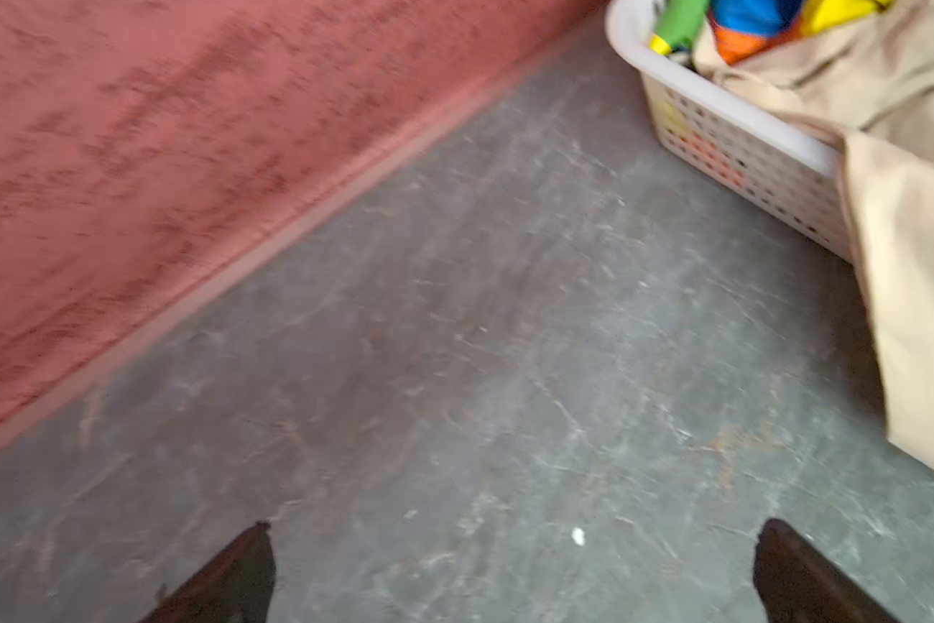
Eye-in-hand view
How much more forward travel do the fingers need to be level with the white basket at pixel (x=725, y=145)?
0.229 m

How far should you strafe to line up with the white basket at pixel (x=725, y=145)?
right by 0.130 m

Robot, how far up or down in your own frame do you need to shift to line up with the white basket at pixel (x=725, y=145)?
up by 0.021 m

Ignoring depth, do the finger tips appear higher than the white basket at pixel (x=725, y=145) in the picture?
no

